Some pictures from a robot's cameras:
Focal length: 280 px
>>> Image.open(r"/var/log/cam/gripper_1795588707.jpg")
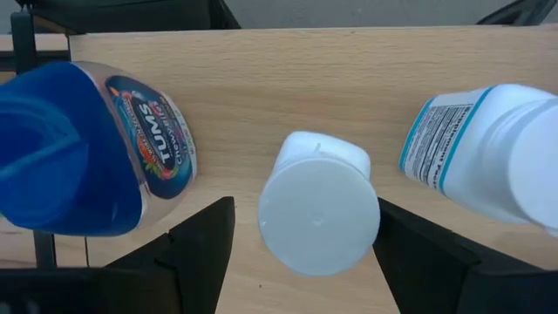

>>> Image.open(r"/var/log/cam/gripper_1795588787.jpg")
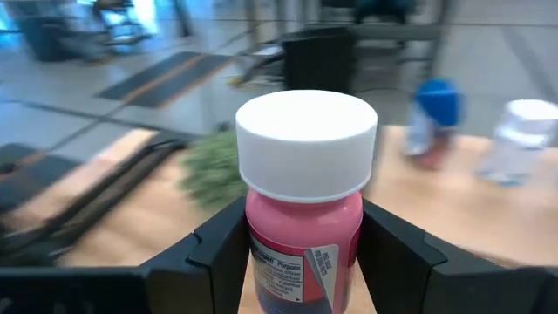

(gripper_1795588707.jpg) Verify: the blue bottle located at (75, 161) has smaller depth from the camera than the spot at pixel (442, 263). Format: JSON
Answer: {"estimate": false}
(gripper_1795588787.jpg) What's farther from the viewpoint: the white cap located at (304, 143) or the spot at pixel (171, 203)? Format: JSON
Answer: {"estimate": "spot at pixel (171, 203)"}
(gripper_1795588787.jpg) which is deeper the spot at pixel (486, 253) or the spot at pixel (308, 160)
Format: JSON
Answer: {"estimate": "spot at pixel (486, 253)"}
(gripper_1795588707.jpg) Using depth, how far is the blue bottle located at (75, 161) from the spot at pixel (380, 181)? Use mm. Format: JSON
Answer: {"estimate_mm": 151}
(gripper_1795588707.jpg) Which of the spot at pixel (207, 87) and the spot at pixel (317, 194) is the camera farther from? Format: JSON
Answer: {"estimate": "spot at pixel (207, 87)"}
